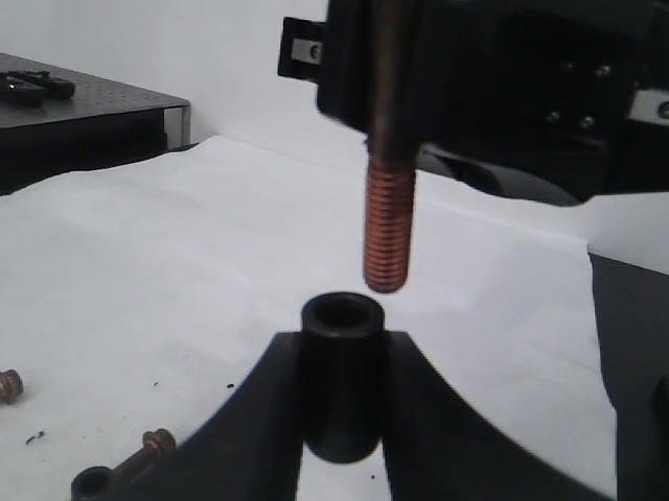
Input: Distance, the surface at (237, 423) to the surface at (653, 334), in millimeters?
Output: 522 millimeters
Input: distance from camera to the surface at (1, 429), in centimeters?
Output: 27.7 centimeters
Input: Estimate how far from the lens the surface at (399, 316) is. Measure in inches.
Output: 17.5 inches
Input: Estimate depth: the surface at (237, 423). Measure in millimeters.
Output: 79 millimeters
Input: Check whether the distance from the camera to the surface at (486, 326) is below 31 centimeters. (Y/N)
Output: N
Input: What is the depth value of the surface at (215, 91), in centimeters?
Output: 84.9 centimeters
